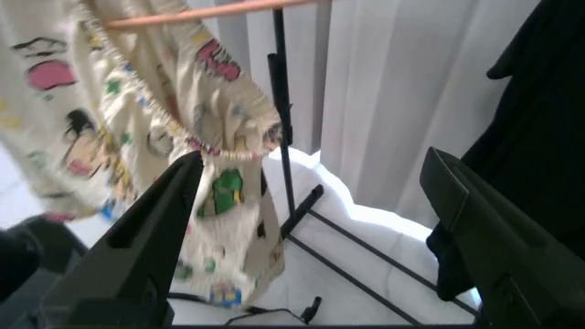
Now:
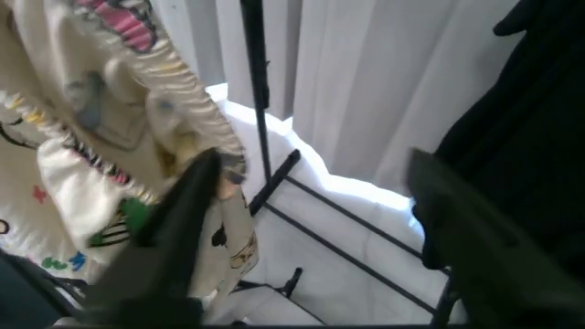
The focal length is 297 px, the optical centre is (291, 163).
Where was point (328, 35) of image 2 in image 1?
[346, 80]
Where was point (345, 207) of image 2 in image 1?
[367, 241]
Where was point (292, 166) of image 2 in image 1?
[316, 200]
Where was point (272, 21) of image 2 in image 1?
[298, 70]
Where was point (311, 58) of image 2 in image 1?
[332, 100]
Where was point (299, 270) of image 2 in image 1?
[318, 299]
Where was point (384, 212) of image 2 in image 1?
[405, 247]
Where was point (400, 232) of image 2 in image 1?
[422, 268]
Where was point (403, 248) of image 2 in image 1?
[423, 282]
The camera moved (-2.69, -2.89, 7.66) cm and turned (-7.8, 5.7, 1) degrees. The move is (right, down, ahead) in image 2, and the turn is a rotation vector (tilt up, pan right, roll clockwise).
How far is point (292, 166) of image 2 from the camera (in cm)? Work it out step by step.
Same point in image 1: (316, 200)
Lens distortion: small
Corrected for the turn = (316, 200) rotated by (7.8, -5.7, -1) degrees = (287, 159)
Disparity in y = 159 - 166 = -7 px, too small to triangulate
Depth by eye ≈ 119.0 cm
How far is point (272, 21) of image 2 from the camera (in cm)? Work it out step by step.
Same point in image 1: (298, 70)
Lens distortion: small
Corrected for the turn = (298, 70) rotated by (7.8, -5.7, -1) degrees = (266, 23)
Disparity in x = 266 - 272 = -6 px, too small to triangulate
Depth by eye ≈ 98.2 cm
